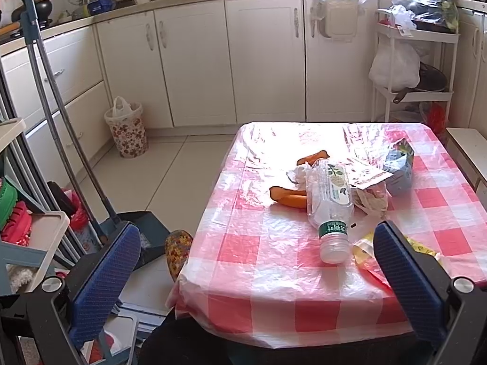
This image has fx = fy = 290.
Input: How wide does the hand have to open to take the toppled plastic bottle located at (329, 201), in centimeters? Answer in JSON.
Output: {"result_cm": 6.5}
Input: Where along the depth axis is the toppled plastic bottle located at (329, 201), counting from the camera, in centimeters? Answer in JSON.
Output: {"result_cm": 38.9}
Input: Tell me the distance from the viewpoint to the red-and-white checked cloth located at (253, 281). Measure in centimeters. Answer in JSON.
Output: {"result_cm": 34.5}
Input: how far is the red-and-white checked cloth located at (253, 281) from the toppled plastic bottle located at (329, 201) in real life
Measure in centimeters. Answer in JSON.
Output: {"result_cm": 15.1}
